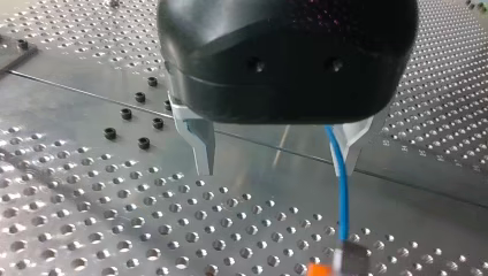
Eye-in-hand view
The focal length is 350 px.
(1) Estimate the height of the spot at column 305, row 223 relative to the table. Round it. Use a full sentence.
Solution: Measured up from the table, the spot at column 305, row 223 is at 0 centimetres.
